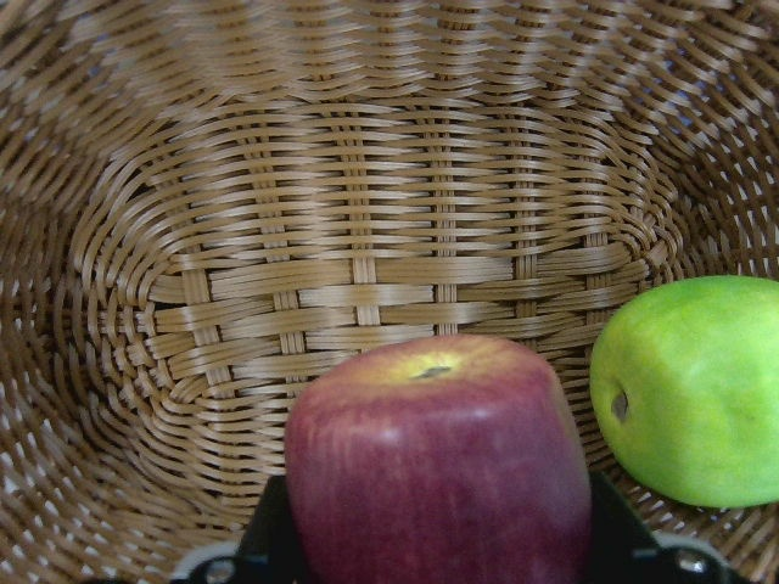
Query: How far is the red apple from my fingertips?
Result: About 0.039m
